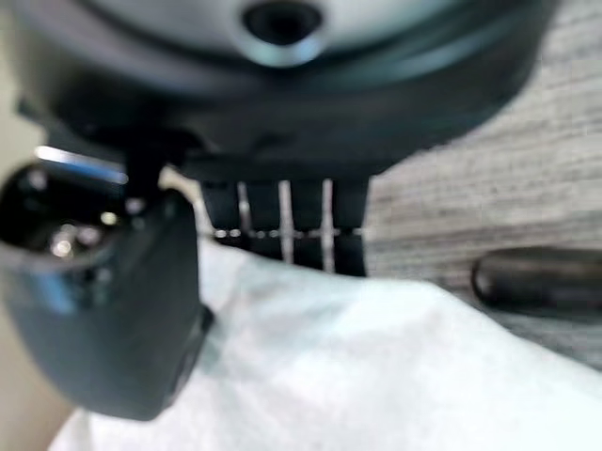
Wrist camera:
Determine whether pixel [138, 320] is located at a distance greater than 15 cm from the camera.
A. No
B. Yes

A. No

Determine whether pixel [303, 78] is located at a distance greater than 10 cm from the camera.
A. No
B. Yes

A. No

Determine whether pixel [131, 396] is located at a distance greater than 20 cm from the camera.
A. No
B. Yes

A. No

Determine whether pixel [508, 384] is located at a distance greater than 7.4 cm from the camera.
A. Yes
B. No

A. Yes

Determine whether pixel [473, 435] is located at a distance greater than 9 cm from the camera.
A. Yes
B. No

A. Yes

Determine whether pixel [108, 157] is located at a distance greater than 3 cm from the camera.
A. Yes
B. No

A. Yes

